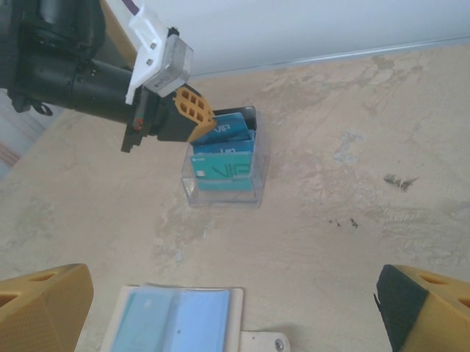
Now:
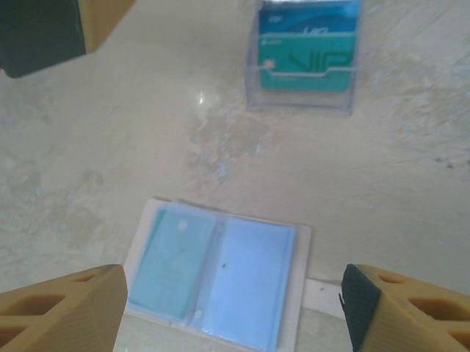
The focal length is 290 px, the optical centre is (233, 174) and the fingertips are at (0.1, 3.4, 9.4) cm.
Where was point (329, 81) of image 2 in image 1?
[240, 184]
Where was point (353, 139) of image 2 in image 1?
[271, 216]
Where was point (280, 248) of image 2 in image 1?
[219, 309]
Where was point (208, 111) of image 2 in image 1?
[168, 212]
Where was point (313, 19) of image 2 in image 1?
[225, 144]
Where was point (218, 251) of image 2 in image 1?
[174, 321]
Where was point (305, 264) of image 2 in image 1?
[239, 319]
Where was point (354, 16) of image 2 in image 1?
[250, 138]
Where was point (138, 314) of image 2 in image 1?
out of view
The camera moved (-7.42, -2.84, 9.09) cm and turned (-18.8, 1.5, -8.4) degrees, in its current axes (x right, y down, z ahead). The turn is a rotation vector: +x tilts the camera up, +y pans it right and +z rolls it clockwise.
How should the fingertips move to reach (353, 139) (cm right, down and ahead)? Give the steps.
Same point in image 1: (271, 216)
Lens distortion: small
Corrected for the turn = (271, 216) rotated by (18.8, -1.5, 8.4) degrees = (264, 125)
Parallax in x = 264 - 353 = -89 px
Pixels from centre = 264 - 233 = 31 px
Depth = (focal length * move right - pixels from centre * move ahead) / parallax = (290 * (-7.42) - 31 * 9.09) / (-89) = (-2151.8 - 281.79) / (-89) = -2433.59 / (-89) = 27.3 cm
Right of the camera = (x - centre x) * depth / focal length = (353 - 233) * 27.3 / 290 = 11.3 cm
Down from the camera = (y - centre y) * depth / focal length = (139 - 174) * 27.3 / 290 = -3.3 cm
From the fingertips = (right, down, depth) - fingertips = (11.3, -3.3, 27.3) - (0.1, 3.4, 9.4) = (11.2, -6.7, 17.9) cm
Between the fingers? no
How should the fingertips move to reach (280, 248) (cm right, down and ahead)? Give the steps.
Same point in image 1: (219, 309)
Lens distortion: small
Corrected for the turn = (219, 309) rotated by (18.8, -1.5, 8.4) degrees = (202, 202)
Parallax in x = 202 - 280 = -78 px
Pixels from centre = 202 - 233 = -31 px
Depth = (focal length * move right - pixels from centre * move ahead) / parallax = (290 * (-7.42) - (-31) * 9.09) / (-78) = (-2151.8 - (-281.79)) / (-78) = -1870.01 / (-78) = 24.0 cm
Right of the camera = (x - centre x) * depth / focal length = (280 - 233) * 24.0 / 290 = 3.9 cm
Down from the camera = (y - centre y) * depth / focal length = (248 - 174) * 24.0 / 290 = 6.1 cm
From the fingertips = (right, down, depth) - fingertips = (3.9, 6.1, 24.0) - (0.1, 3.4, 9.4) = (3.8, 2.7, 14.6) cm
Between the fingers? no
